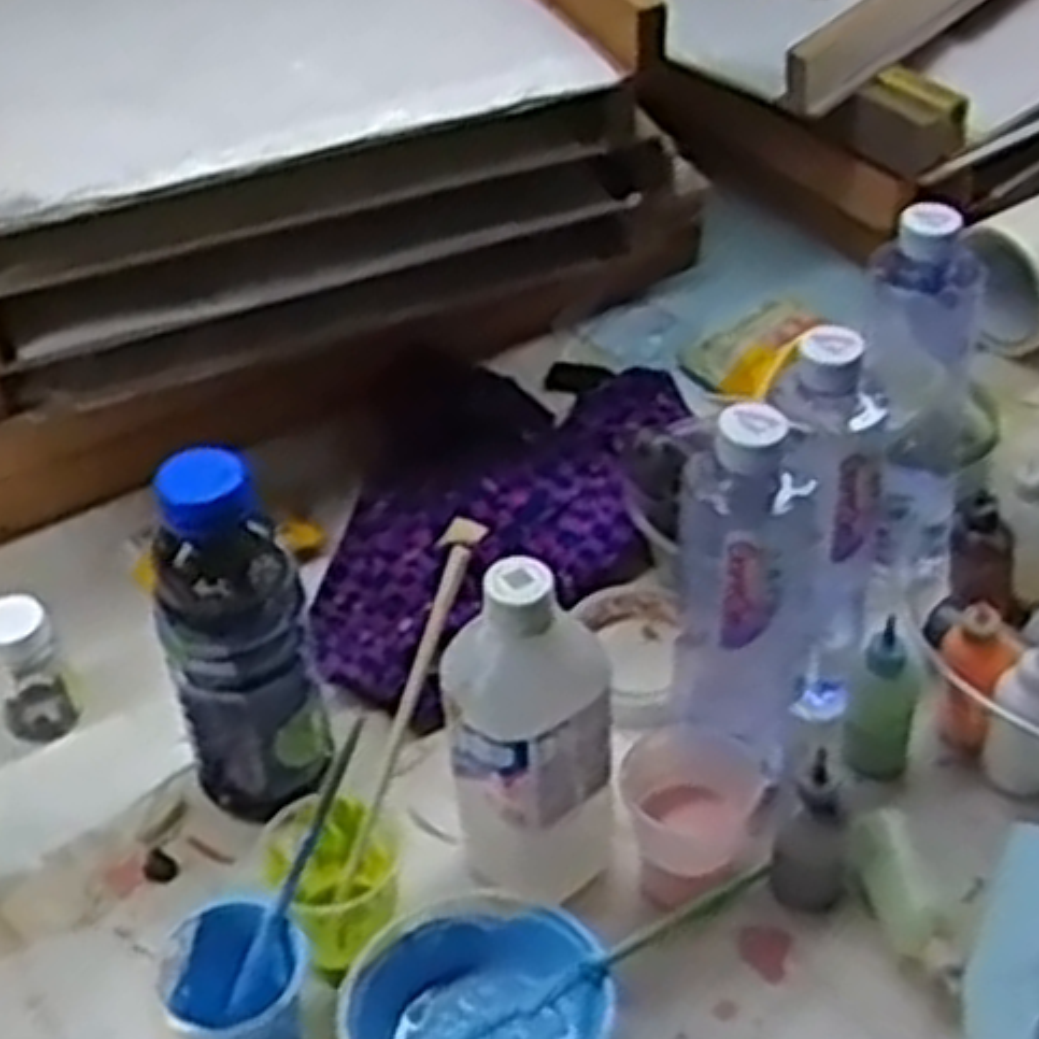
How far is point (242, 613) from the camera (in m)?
0.756
